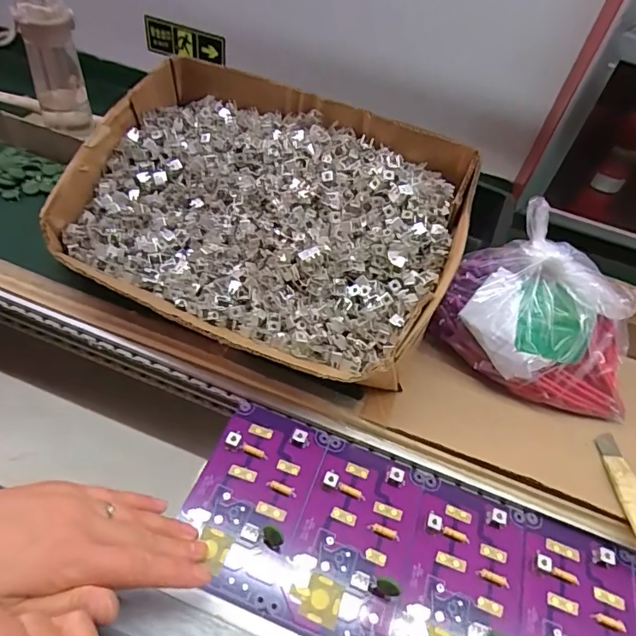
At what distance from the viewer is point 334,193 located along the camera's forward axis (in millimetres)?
470

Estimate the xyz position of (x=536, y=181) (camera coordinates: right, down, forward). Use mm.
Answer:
(747, -468, 1666)

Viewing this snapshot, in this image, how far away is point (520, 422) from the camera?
436 millimetres

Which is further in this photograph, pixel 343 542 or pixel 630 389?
pixel 630 389

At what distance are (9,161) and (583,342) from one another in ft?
2.217

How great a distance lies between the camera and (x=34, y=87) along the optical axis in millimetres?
896

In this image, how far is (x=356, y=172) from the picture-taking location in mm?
479

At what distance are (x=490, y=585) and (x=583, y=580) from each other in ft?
0.243

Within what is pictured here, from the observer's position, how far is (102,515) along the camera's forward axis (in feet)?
0.988

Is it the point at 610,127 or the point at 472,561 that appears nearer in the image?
the point at 472,561

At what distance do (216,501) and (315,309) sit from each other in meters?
0.173

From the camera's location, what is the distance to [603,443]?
43.1 centimetres

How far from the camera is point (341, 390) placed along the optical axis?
16.76 inches

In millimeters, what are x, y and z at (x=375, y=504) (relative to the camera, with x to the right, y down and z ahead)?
(45, 146, 380)

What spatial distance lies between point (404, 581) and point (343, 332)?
0.195 metres

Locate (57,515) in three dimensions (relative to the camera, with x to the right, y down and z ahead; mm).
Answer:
(-152, 115, 283)

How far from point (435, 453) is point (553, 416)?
0.418 ft

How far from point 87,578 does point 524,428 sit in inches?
13.91

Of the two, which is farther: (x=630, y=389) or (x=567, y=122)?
(x=567, y=122)

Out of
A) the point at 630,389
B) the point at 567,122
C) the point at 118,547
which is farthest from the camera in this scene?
the point at 567,122

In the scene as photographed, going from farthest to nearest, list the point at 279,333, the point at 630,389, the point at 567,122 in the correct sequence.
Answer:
the point at 567,122 → the point at 630,389 → the point at 279,333

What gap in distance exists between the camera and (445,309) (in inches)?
18.21

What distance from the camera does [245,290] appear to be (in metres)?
0.446
